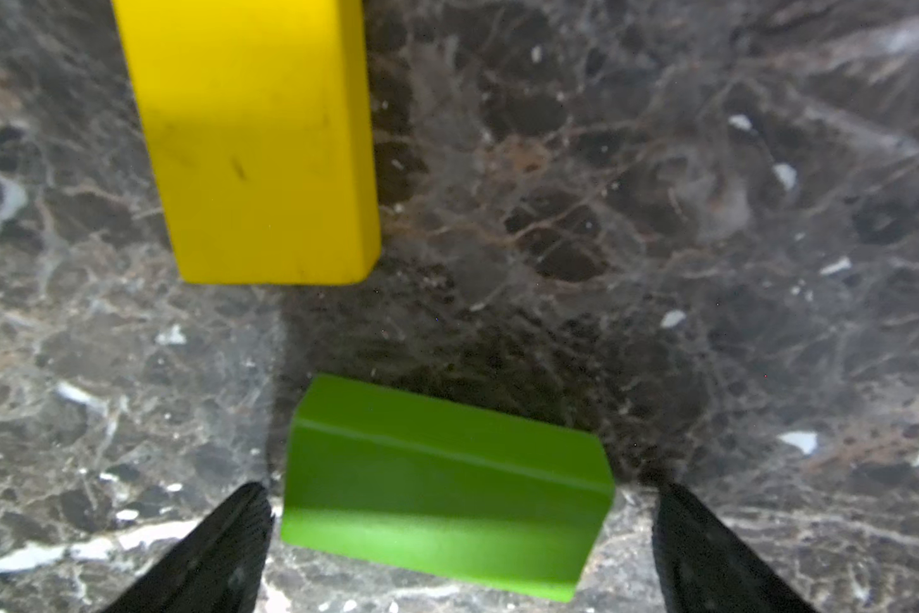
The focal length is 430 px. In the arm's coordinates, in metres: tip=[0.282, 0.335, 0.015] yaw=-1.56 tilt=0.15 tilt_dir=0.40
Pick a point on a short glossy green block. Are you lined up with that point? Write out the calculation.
Short glossy green block: pixel (442, 496)
Going straight down, the gripper lands at: (461, 496)
Gap right in the picture ≈ -0.003 m
Gap up in the picture ≈ 0.015 m
Picture right, in the arm's axes = (cos(yaw), sin(yaw)) = (cos(-1.56), sin(-1.56)) = (0.011, -1.000)
Picture up, in the arm's axes = (-sin(yaw), cos(yaw)) = (1.000, 0.011)
Move = gap right × picture right + gap up × picture up = -0.003 × (0.011, -1.000) + 0.015 × (1.000, 0.011) = (0.015, 0.003) m
Target = tip + move = (0.282, 0.335) + (0.015, 0.003) = (0.297, 0.338) m
Length of the move = √(0.015² + 0.003²) = 0.015 m
Lined up (within 0.02 m)? 0.015 < 0.02, so yes
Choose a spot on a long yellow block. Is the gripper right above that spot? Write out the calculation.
Long yellow block: pixel (244, 76)
Going straight down, the gripper lands at: (461, 496)
Gap right in the picture ≈ -0.028 m
Gap up in the picture ≈ 0.081 m
Picture right, in the arm's axes = (cos(yaw), sin(yaw)) = (cos(-1.56), sin(-1.56)) = (0.011, -1.000)
Picture up, in the arm's axes = (-sin(yaw), cos(yaw)) = (1.000, 0.011)
Move = gap right × picture right + gap up × picture up = -0.028 × (0.011, -1.000) + 0.081 × (1.000, 0.011) = (0.081, 0.029) m
Target = tip + move = (0.282, 0.335) + (0.081, 0.029) = (0.363, 0.364) m
Length of the move = √(0.081² + 0.029²) = 0.086 m
Lined up (within 0.02 m)? 0.086 ≥ 0.02, so no
